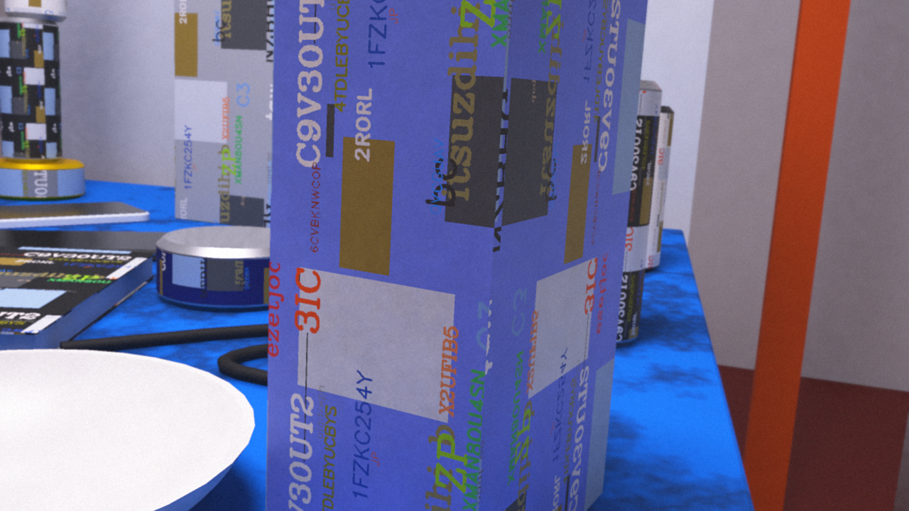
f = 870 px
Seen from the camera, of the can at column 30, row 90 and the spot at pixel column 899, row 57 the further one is the spot at pixel column 899, row 57.
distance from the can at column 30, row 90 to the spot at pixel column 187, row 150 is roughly 19 cm
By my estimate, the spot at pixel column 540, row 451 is 22 cm from the camera.
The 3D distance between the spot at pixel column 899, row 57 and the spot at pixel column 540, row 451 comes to 275 cm.
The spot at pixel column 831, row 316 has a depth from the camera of 274 cm.
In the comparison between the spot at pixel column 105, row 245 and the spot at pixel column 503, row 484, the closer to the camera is the spot at pixel column 503, row 484.
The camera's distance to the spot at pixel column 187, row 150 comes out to 76 cm.
